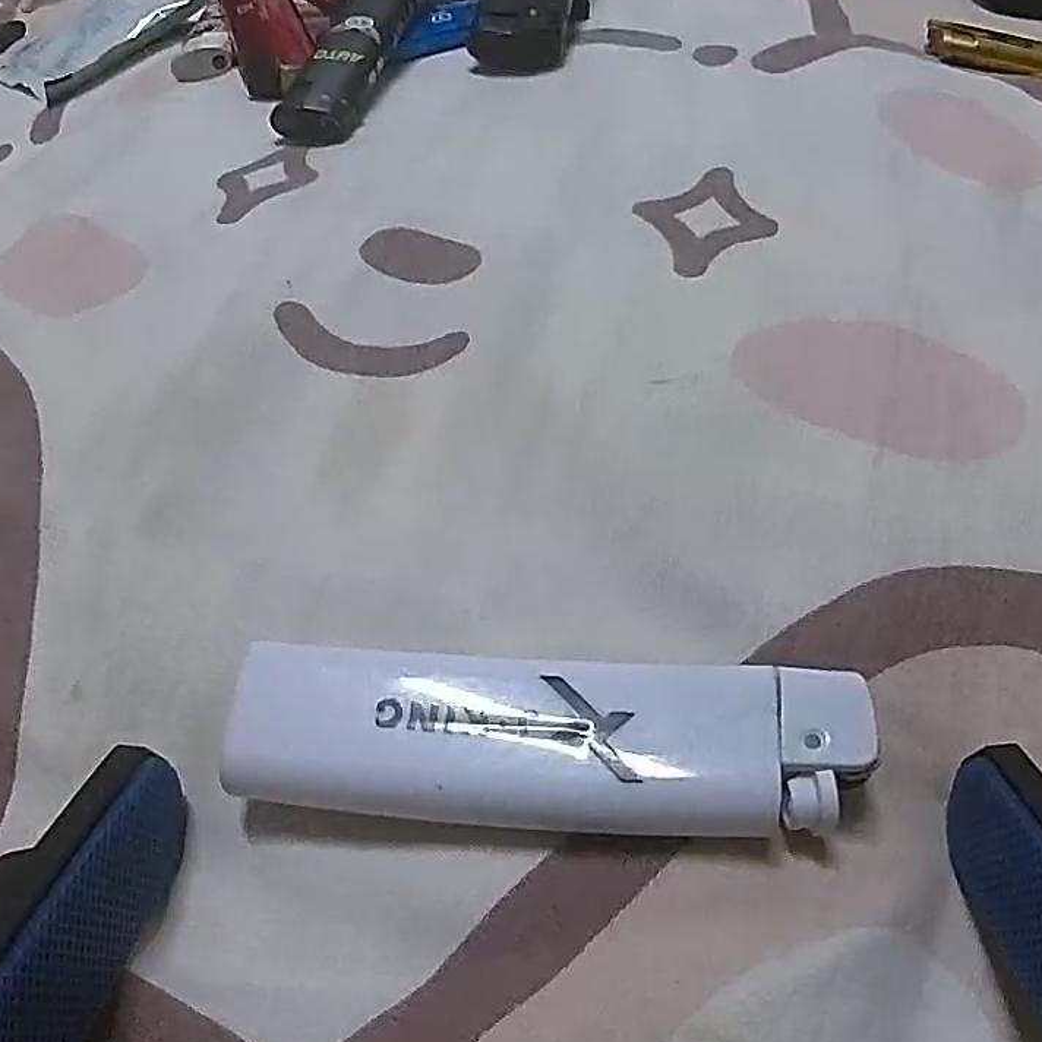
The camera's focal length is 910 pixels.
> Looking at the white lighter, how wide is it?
0.019 m
